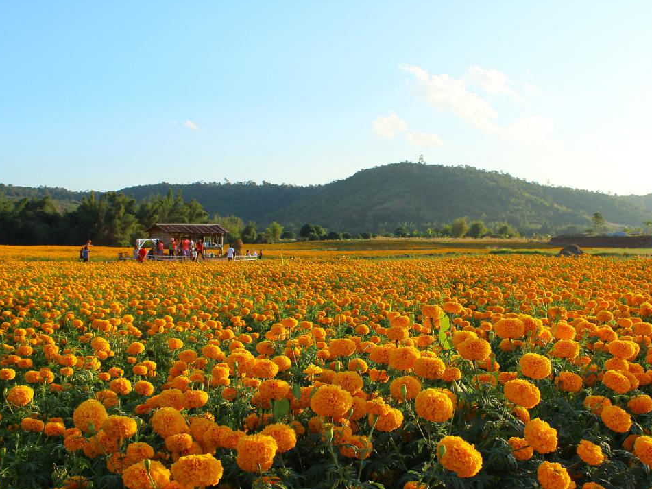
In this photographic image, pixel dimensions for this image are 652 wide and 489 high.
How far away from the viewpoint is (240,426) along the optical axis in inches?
112

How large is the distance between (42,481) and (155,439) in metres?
0.70

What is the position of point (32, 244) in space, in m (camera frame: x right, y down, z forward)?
(-38.00, 0.04, 60.83)

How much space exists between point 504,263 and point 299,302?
1212 centimetres

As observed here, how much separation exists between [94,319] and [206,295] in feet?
9.29

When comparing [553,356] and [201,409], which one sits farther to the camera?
[553,356]

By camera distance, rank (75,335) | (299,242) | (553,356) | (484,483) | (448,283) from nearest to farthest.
(484,483) → (553,356) → (75,335) → (448,283) → (299,242)

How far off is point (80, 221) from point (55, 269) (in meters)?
54.5

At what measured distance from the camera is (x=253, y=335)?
5695mm

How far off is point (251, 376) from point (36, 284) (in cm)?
866

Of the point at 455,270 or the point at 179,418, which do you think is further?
the point at 455,270

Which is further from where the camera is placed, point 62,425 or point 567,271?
point 567,271

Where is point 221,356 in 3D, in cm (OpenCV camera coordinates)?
(-82, 89, 362)

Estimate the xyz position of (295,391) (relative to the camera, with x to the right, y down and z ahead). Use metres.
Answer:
(-0.15, 0.74, 2.30)

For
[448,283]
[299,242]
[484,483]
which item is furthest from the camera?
[299,242]

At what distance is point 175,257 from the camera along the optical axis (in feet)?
101

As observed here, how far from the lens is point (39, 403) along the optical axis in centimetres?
370

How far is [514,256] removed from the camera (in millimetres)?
22039

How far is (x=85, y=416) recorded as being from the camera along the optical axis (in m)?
2.40

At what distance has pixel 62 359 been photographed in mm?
3898

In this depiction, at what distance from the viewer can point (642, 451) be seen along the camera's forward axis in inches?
84.8

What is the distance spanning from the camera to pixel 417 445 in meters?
2.50

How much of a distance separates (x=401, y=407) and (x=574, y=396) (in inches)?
51.4
